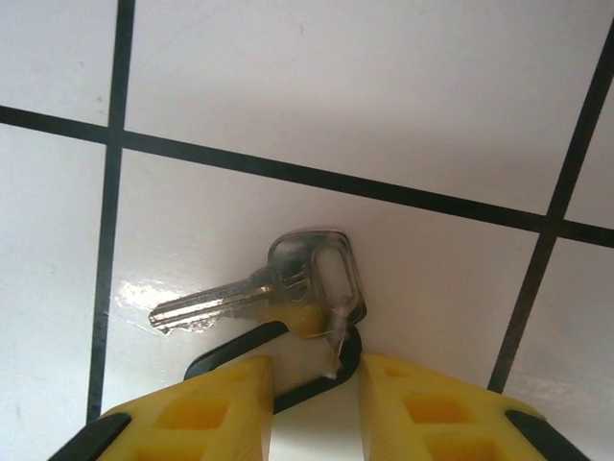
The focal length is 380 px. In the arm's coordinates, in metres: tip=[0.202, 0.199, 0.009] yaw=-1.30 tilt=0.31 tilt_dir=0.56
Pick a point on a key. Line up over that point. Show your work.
Key: at (286, 290)
Going straight down, the gripper lands at: (315, 373)
Error right in the image ≈ -0.006 m
Error up in the image ≈ 0.022 m
Image right, in the arm's axes = (cos(yaw), sin(yaw)) = (cos(-1.30), sin(-1.30)) = (0.267, -0.964)
Image up, in the arm's axes = (-sin(yaw), cos(yaw)) = (0.964, 0.267)
Move = error right × image right + error up × image up = -0.006 × (0.267, -0.964) + 0.022 × (0.964, 0.267) = (0.020, 0.012) m
New position = tip + move = (0.202, 0.199) + (0.020, 0.012) = (0.222, 0.211) m
Distance to move = √(0.020² + 0.012²) = 0.023 m
Lined up before moving (within 0.02 m)? 0.023 ≥ 0.02, so no
